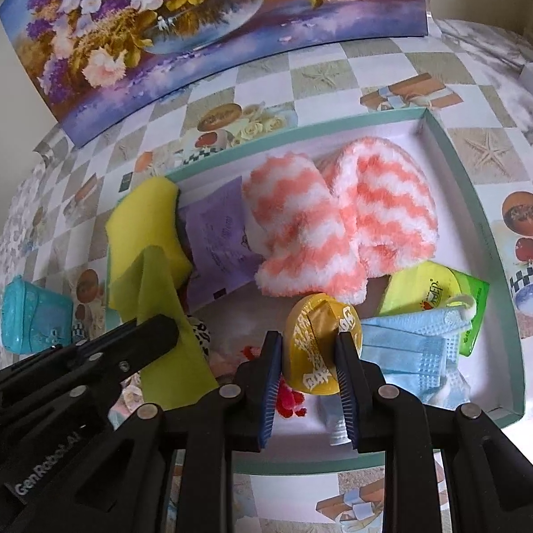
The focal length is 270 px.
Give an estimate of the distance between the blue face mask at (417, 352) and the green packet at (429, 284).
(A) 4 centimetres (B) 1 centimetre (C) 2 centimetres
A
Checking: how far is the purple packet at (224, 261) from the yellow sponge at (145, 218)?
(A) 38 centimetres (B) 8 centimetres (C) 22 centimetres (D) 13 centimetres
B
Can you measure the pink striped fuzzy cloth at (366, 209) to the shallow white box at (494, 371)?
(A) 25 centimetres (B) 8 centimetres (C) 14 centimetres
C
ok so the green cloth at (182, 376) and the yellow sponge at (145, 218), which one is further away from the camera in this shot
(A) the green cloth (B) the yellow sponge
B
